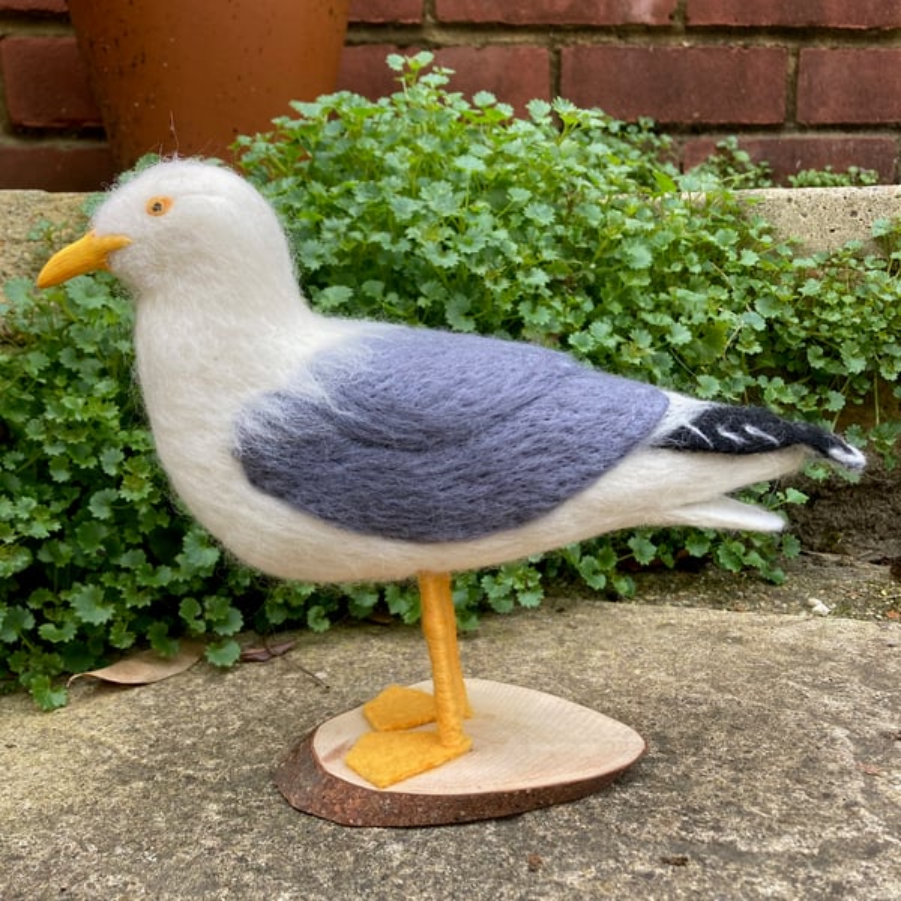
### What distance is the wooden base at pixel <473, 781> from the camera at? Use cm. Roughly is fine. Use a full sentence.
The wooden base at pixel <473, 781> has a depth from the camera of 72 centimetres.

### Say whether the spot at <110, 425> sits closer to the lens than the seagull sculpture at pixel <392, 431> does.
no

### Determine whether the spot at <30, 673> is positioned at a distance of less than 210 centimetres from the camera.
yes

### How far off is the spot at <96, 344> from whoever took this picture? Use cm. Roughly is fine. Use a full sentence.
The spot at <96, 344> lies at roughly 93 centimetres from the camera.

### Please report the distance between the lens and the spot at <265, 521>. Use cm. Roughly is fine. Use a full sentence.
The spot at <265, 521> has a depth from the camera of 69 centimetres.

